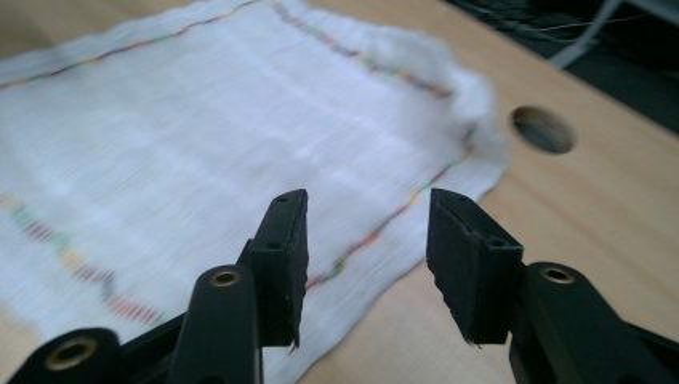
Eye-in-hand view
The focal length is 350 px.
Estimate the camera's range to the point at (598, 82). I need it in metres. 1.452 meters
in the picture how much farther away the point at (31, 64) is than the point at (575, 293)
I need it in metres. 0.164 meters
Check whether the distance from the camera to the point at (471, 101) is below 0.5 meters. True or false? true
